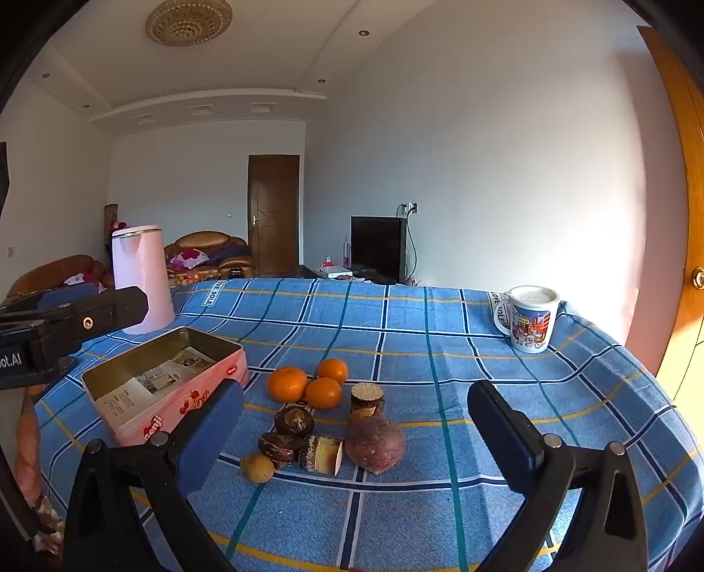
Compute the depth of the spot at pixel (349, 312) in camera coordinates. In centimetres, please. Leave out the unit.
51.1
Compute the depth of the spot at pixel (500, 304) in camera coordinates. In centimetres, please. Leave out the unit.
49.6
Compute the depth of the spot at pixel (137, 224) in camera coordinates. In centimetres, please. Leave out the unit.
311.3
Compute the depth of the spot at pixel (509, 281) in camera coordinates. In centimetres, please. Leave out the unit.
117.0
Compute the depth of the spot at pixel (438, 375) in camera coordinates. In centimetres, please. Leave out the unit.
33.7
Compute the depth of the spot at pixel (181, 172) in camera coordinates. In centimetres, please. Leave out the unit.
324.3
